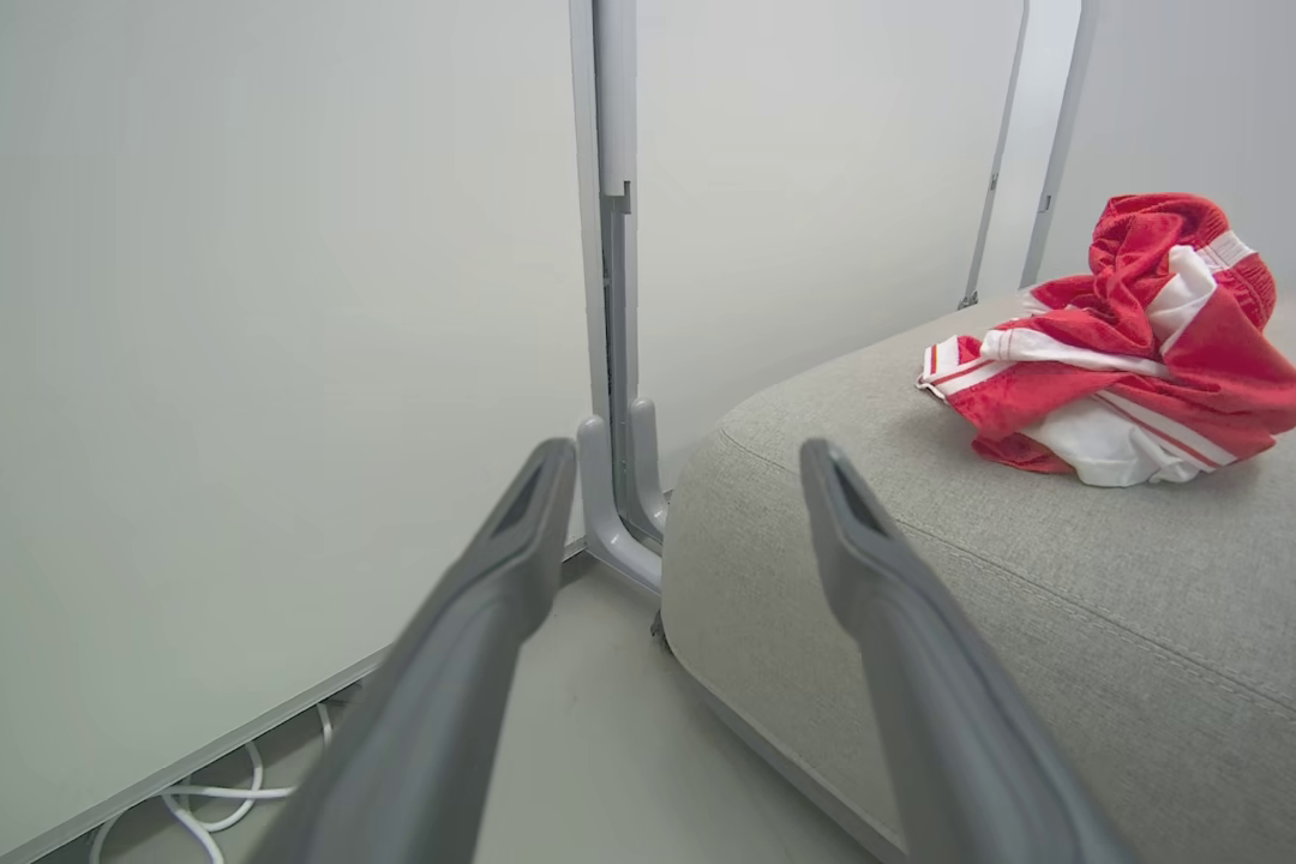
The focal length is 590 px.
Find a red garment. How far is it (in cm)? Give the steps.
Position in the image: (1132, 388)
Opposite edges: (1015, 466), (1262, 264)
Apparent size = sqrt((1262 - 1015)**2 + (466 - 264)**2) = 319 px
Real size ~ 17.6 cm
Distance = focal length * real size / apparent size = 590 * 17.6 / 319 = 32.6 cm
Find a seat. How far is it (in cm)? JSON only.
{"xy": [1222, 616], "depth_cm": 26.7}
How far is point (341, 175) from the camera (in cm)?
43.3
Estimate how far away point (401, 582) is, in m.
0.57
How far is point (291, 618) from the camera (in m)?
0.50
